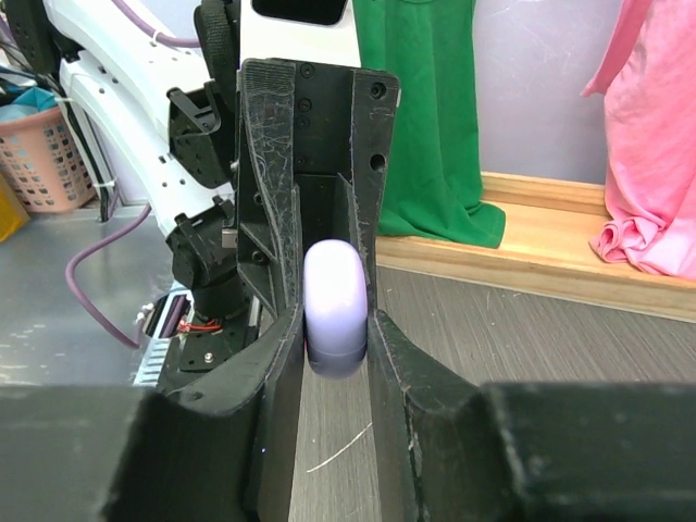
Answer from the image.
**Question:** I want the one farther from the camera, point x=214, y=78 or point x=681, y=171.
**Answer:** point x=681, y=171

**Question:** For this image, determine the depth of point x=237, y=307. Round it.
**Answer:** 53 cm

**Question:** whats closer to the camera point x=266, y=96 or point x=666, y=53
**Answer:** point x=266, y=96

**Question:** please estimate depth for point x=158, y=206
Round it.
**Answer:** 44 cm

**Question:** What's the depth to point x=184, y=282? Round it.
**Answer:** 48 cm

